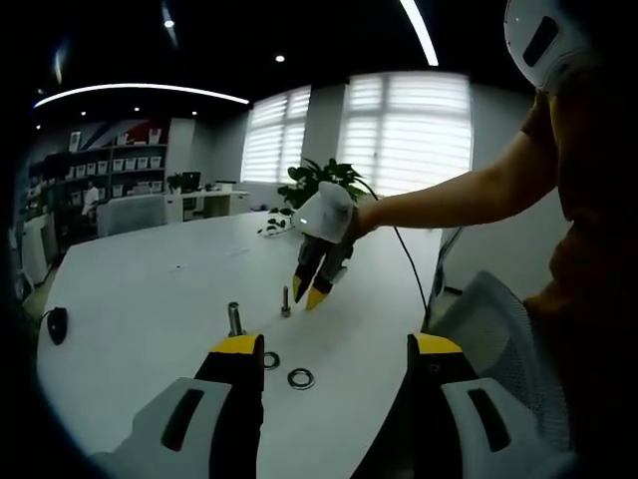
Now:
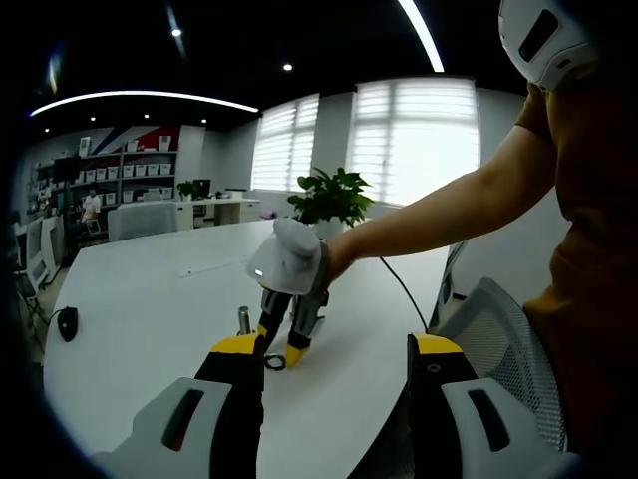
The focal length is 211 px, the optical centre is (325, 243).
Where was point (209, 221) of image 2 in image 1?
[199, 214]
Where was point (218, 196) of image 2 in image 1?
[208, 188]
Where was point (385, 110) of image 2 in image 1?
[377, 102]
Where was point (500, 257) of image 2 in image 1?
[492, 251]
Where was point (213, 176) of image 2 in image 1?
[203, 168]
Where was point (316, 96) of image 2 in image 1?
[308, 88]
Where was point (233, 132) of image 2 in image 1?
[224, 124]
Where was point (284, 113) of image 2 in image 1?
[275, 104]
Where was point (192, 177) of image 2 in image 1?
[182, 169]
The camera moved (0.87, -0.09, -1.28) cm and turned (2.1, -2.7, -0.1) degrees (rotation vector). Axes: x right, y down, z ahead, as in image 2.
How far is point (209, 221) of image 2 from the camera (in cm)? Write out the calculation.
Match in image 1: (199, 214)
Lens distortion: too large to triangulate
Depth by eye ~ 262.5 cm
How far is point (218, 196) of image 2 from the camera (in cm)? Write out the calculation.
Match in image 1: (208, 188)
Lens distortion: too large to triangulate
Depth by eye ~ 275.6 cm
